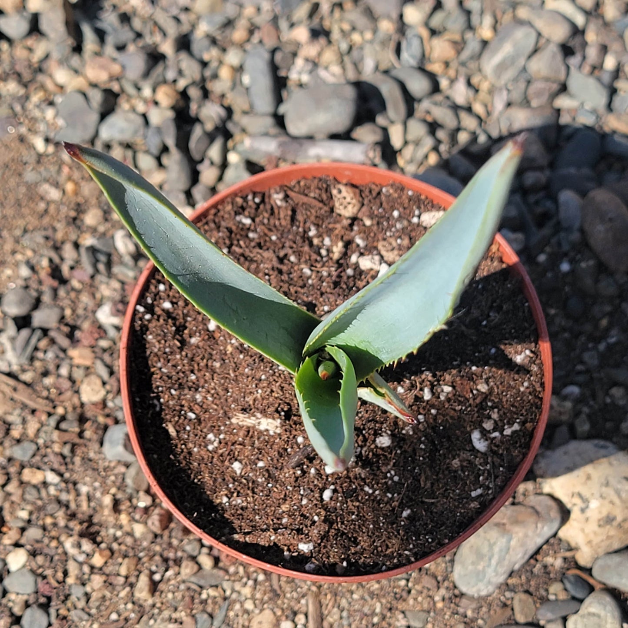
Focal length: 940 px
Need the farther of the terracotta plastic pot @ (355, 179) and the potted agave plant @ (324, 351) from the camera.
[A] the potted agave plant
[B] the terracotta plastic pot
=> B
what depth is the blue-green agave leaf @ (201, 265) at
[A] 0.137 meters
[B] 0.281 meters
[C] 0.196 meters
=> C
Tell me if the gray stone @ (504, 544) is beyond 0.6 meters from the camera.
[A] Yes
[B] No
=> B
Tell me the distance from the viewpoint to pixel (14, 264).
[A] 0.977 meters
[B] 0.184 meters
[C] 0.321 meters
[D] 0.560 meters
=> C
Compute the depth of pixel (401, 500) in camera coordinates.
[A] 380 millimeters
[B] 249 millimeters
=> B
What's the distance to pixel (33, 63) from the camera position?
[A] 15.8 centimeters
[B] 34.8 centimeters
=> B
